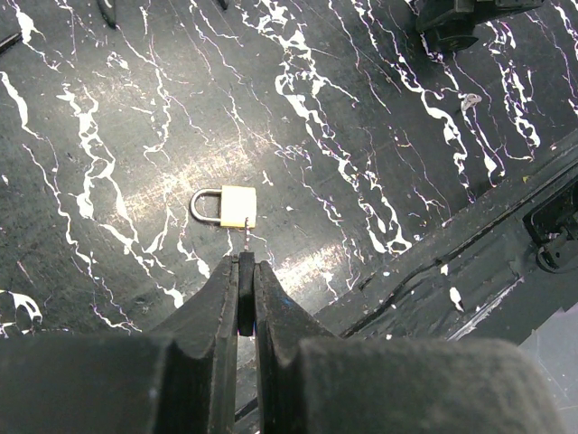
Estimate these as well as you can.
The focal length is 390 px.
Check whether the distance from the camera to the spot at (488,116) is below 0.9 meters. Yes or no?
Yes

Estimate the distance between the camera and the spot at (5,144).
Roughly 0.291 meters

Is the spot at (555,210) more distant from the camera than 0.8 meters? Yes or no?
No

